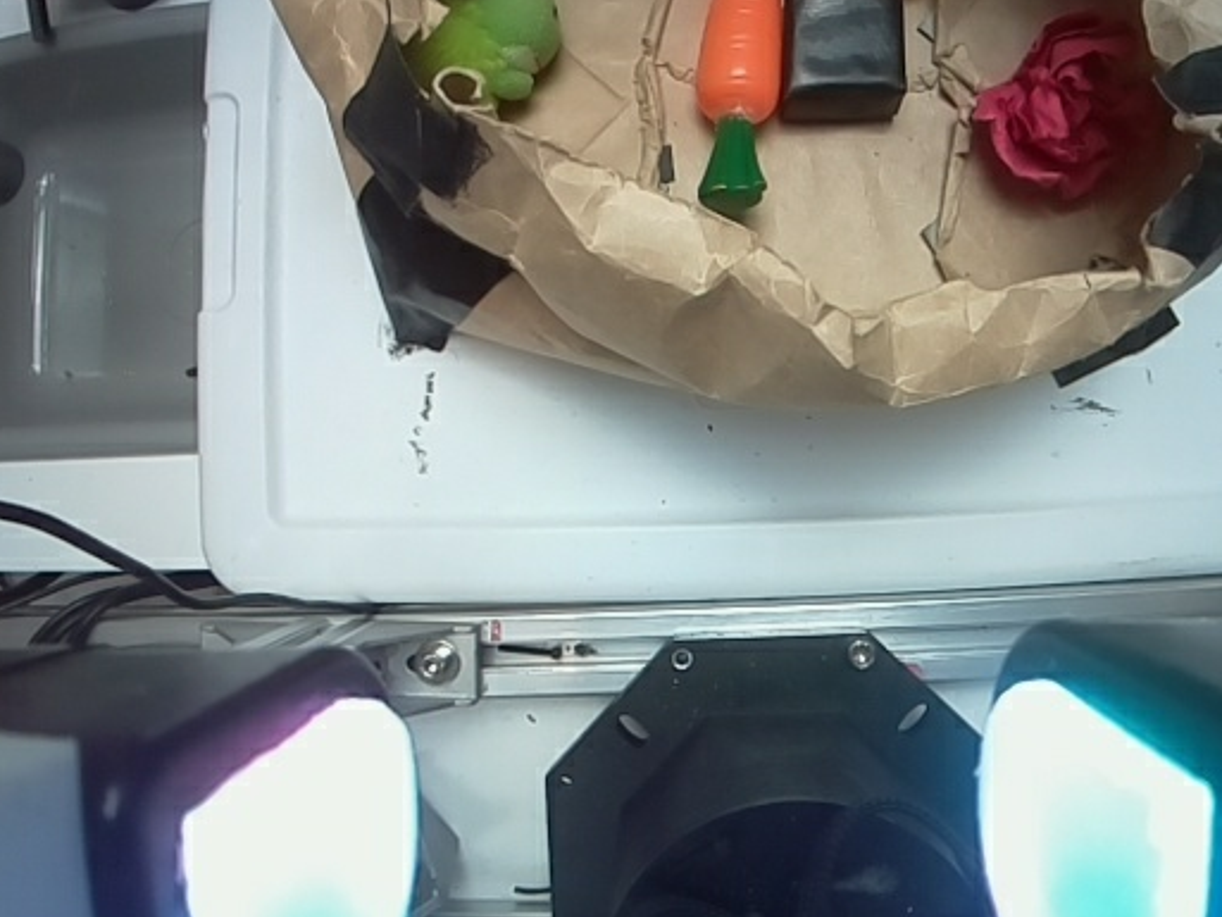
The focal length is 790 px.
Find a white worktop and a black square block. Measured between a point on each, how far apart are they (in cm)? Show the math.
White worktop: at (780, 477), depth: about 28.2 cm
Black square block: at (844, 41), depth: about 27.2 cm
Offset across the image: about 15.5 cm
Depth offset = 28.2 - 27.2 = 1.0 cm
Total distance = sqrt(offset across the image^2 + depth offset^2) = sqrt(15.5^2 + 1.0^2) = 15.5 cm
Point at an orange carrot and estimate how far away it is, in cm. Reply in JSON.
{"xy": [742, 36], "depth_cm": 27.0}
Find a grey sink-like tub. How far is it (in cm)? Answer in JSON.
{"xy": [75, 263], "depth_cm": 30.0}
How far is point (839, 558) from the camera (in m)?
0.280
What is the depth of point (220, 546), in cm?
28.7
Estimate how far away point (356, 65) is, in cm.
18.4
